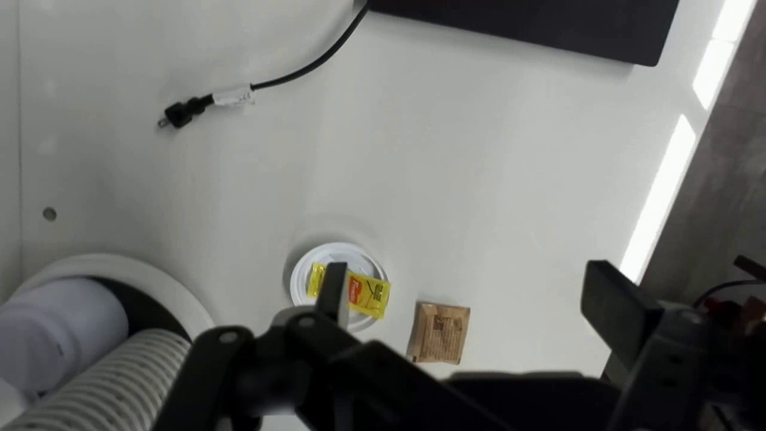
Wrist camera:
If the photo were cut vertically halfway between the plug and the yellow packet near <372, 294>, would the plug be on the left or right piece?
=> left
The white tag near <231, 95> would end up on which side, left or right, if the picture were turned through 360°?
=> left
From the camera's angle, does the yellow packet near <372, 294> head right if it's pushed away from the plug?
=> yes
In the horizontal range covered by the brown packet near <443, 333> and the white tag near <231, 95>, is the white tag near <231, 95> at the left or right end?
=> left
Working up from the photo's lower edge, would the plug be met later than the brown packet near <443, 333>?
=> yes
